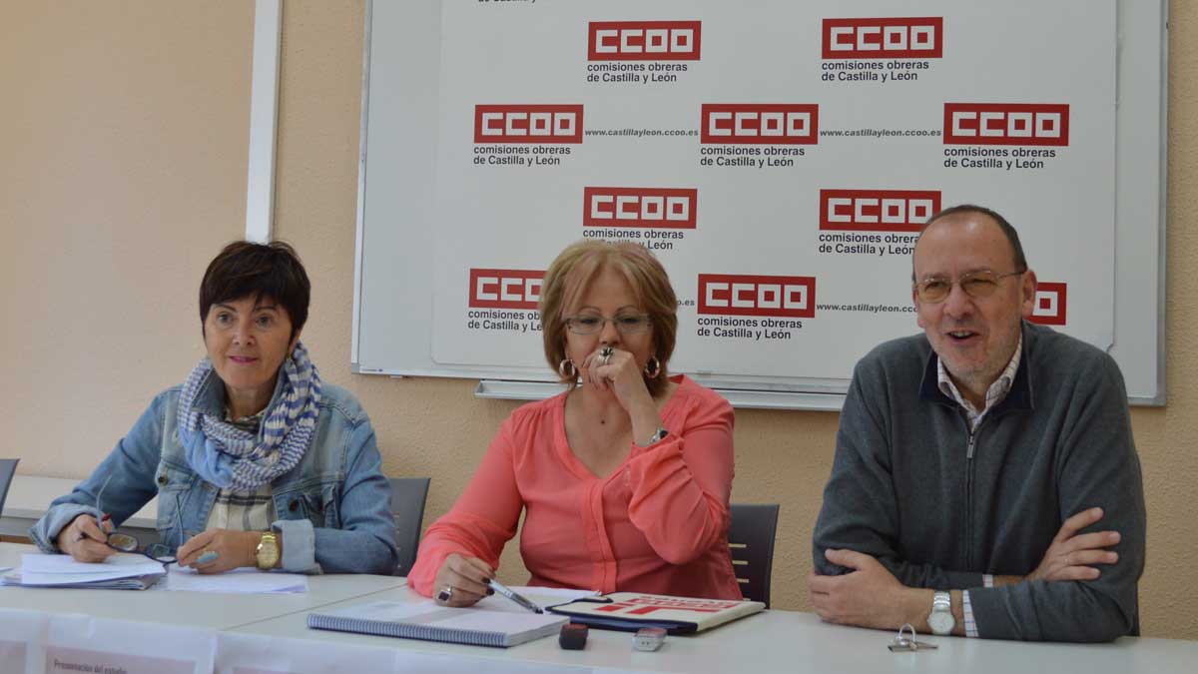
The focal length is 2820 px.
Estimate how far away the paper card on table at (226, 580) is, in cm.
348.9
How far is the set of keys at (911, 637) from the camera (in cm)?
320.3
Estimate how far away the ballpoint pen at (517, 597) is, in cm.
336.4
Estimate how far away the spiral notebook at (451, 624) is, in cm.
320.0
